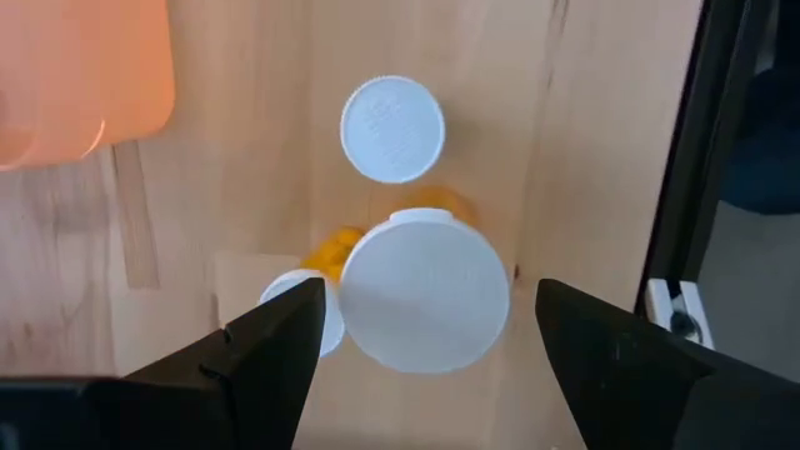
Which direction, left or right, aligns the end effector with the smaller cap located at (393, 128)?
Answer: Left.
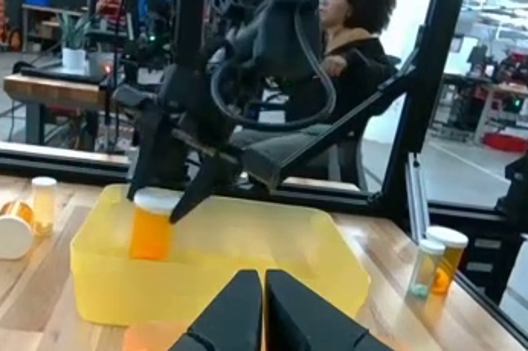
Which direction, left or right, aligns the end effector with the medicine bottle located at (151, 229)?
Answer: Left.
